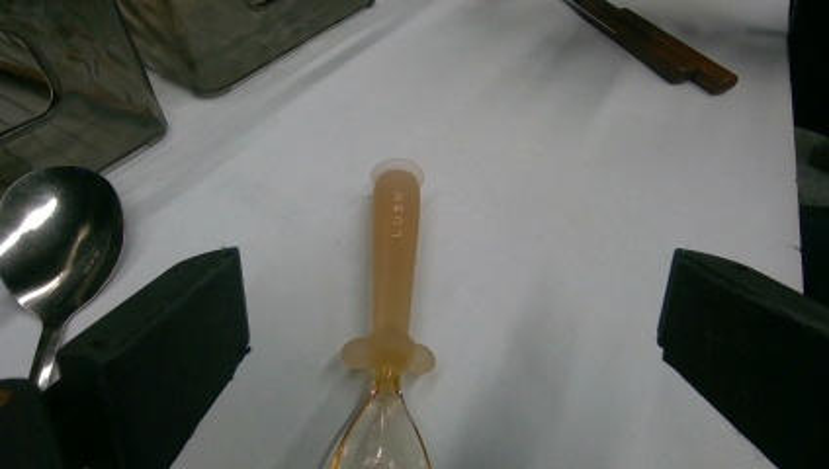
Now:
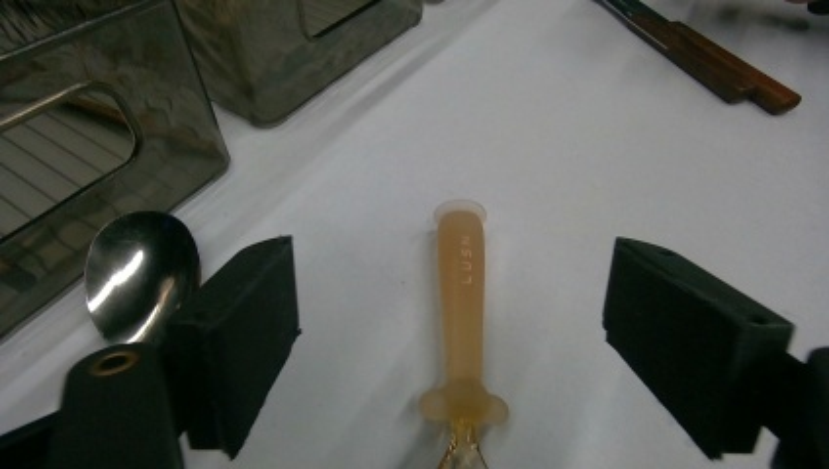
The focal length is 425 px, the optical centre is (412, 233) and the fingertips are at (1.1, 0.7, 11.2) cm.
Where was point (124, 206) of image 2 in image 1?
[42, 163]
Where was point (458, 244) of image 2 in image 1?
[392, 200]
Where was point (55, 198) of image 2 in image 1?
out of view
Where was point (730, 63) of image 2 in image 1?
[672, 46]
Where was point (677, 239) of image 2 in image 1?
[616, 204]
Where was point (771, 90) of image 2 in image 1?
[710, 71]
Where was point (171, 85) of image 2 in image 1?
[95, 41]
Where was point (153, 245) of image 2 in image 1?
[73, 202]
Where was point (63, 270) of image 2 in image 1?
out of view
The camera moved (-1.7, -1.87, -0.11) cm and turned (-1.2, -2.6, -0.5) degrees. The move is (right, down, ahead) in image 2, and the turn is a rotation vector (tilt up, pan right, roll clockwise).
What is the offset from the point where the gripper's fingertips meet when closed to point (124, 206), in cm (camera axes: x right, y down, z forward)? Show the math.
Same point in image 1: (42, 163)
Lens distortion: small
Corrected for the turn = (42, 163) rotated by (1.2, 2.6, 0.5) degrees = (74, 154)
Shift in y = 154 - 206 = -52 px
Pixels from centre = 154 - 233 = -79 px
Depth = (focal length × move down - pixels from centre × move ahead) / shift = (425 × (-1.87) - (-79) × (-0.11)) / (-52) = (-794.75 - 8.69) / (-52) = -803.44 / (-52) = 15.5 cm
Right of the camera = (x - centre x) × depth / focal length = (124 - 412) × 15.5 / 425 = -10.5 cm
Down from the camera = (y - centre y) × depth / focal length = (206 - 233) × 15.5 / 425 = -1.0 cm
From the fingertips = (right, down, depth) - fingertips = (-10.5, -1.0, 15.5) - (1.1, 0.7, 11.2) = (-11.6, -1.7, 4.3) cm
Between the fingers? no
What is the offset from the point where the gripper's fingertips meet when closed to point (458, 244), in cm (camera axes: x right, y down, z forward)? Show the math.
Same point in image 1: (392, 200)
Lens distortion: small
Corrected for the turn = (392, 200) rotated by (1.2, 2.6, 0.5) degrees = (412, 191)
Shift in y = 191 - 244 = -53 px
Pixels from centre = 191 - 233 = -42 px
Depth = (focal length × move down - pixels from centre × move ahead) / shift = (425 × (-1.87) - (-42) × (-0.11)) / (-53) = (-794.75 - 4.62) / (-53) = -799.37 / (-53) = 15.1 cm
Right of the camera = (x - centre x) × depth / focal length = (458 - 412) × 15.1 / 425 = 1.6 cm
Down from the camera = (y - centre y) × depth / focal length = (244 - 233) × 15.1 / 425 = 0.4 cm
From the fingertips = (right, down, depth) - fingertips = (1.6, 0.4, 15.1) - (1.1, 0.7, 11.2) = (0.5, -0.3, 3.9) cm
Between the fingers? no
